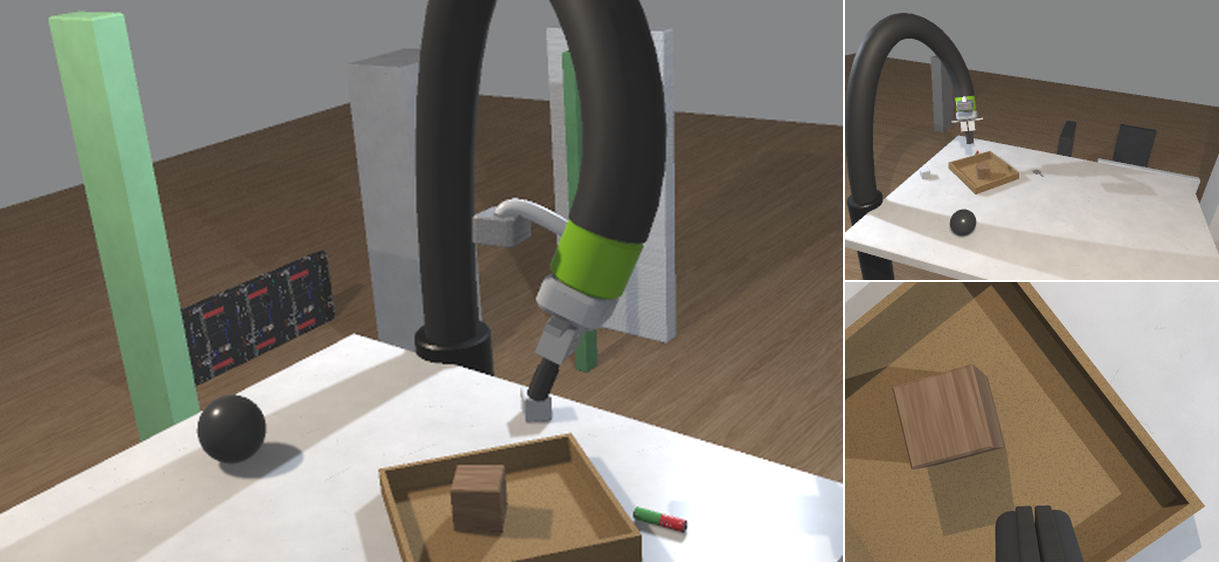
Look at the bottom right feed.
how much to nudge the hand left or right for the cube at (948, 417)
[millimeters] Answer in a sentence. Taken left-right from the claw, the cube at (948, 417) is located 34 millimeters to the left.
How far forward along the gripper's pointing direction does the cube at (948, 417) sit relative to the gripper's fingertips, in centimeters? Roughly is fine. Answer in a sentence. The gripper's remaining advance to be level with the cube at (948, 417) is 7 centimeters.
